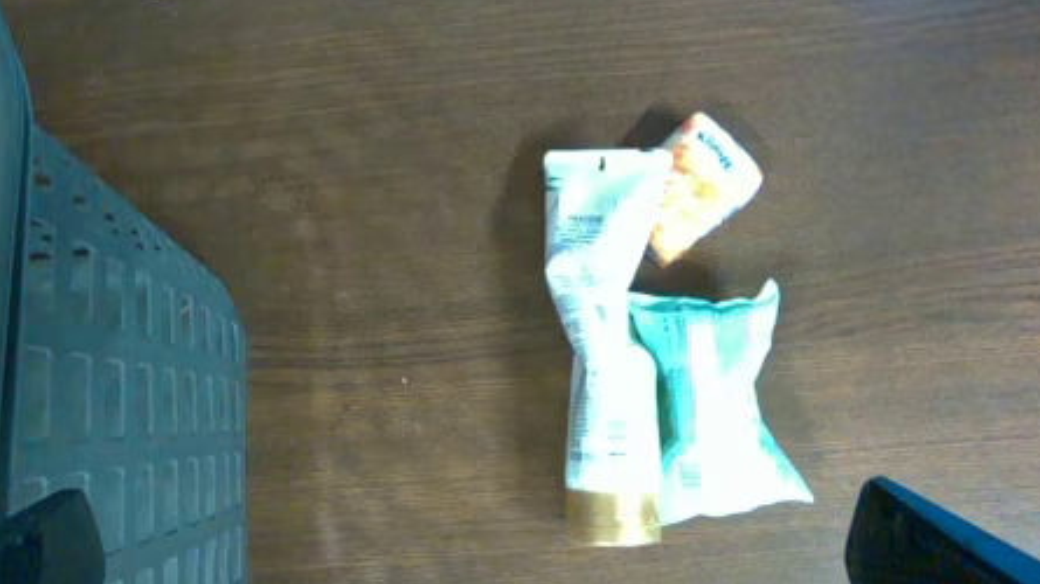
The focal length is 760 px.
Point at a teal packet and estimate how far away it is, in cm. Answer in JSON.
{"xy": [706, 339], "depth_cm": 38.3}
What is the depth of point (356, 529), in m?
0.422
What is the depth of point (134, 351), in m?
0.284
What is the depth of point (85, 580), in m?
0.093
